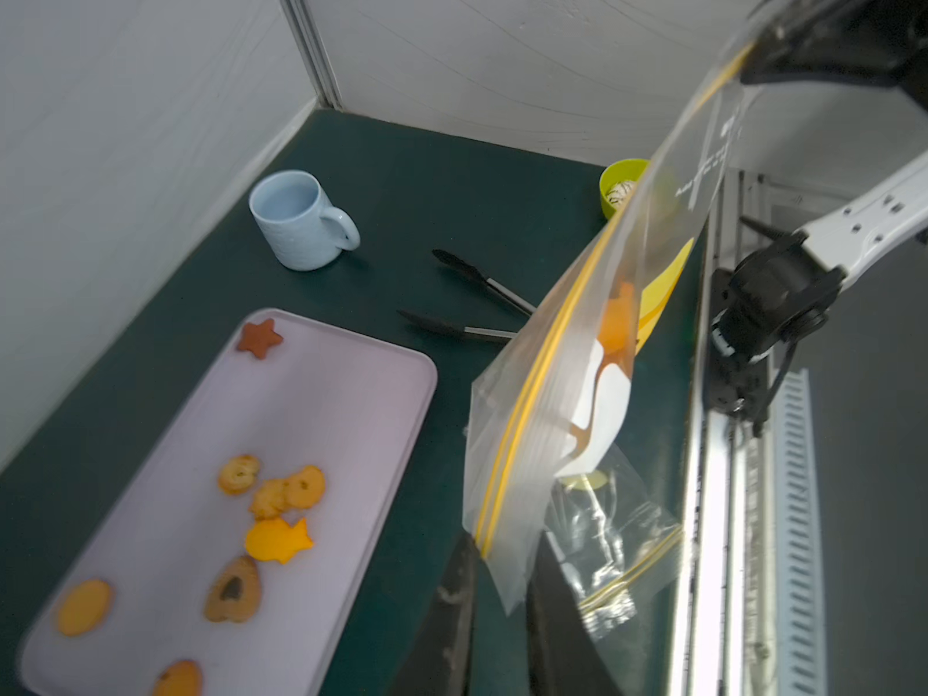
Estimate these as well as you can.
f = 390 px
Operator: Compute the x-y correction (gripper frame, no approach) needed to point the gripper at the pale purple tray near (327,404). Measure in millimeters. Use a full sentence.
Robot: To line the gripper up with the pale purple tray near (327,404) in its own frame, it should move 203 millimeters to the left and 186 millimeters down.
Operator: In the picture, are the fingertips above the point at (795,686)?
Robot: Yes.
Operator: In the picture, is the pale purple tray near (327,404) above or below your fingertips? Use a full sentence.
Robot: In the picture, the pale purple tray near (327,404) is above the fingertips.
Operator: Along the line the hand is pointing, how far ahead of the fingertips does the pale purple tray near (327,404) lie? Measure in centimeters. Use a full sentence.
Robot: Depth-wise, along the approach, the pale purple tray near (327,404) lies in front of the fingers by 31.2 centimeters.
